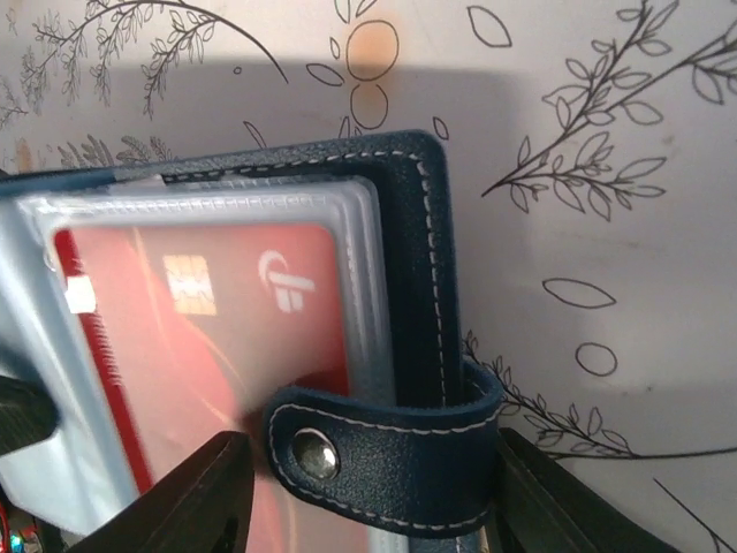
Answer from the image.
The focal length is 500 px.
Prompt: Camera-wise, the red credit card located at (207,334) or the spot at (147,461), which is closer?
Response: The red credit card located at (207,334).

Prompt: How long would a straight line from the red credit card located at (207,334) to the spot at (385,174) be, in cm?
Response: Straight line: 4.5 cm.

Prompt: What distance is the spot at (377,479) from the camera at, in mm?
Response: Its depth is about 75 mm.

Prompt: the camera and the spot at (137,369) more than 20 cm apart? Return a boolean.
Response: false

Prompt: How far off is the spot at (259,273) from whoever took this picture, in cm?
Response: Looks like 8.0 cm.

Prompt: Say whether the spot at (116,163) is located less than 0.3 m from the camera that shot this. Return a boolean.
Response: true

